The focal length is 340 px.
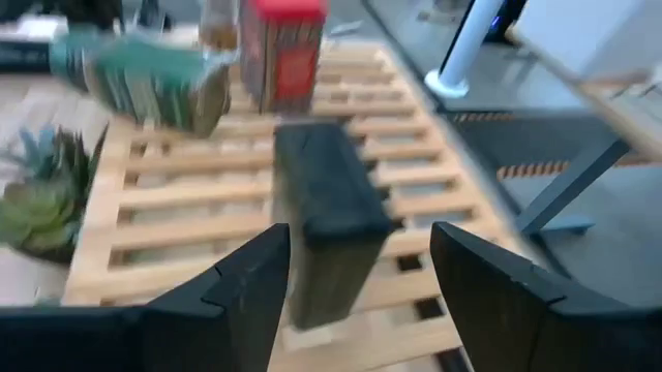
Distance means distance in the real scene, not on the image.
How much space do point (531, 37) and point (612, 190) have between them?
4.583ft

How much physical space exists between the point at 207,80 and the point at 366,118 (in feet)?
0.416

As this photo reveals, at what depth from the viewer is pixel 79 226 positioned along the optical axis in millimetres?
279

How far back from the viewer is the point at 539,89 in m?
2.339

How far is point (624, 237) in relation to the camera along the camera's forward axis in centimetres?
158.0

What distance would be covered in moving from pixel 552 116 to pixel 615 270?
1078 millimetres

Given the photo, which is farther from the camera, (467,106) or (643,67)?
(467,106)

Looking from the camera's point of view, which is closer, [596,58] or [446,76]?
[596,58]

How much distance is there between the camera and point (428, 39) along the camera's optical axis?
8.455 ft

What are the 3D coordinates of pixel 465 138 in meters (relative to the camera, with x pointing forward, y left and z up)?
(1.820, -0.741, 0.245)

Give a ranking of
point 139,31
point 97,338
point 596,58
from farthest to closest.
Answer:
point 596,58 → point 139,31 → point 97,338

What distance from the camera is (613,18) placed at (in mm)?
705

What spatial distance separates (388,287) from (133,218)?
14.5 centimetres

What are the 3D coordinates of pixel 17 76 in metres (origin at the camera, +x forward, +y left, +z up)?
(0.482, 0.452, 0.155)

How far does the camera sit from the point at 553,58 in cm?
84.7

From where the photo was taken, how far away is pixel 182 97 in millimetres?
206

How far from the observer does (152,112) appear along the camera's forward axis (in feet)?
0.720
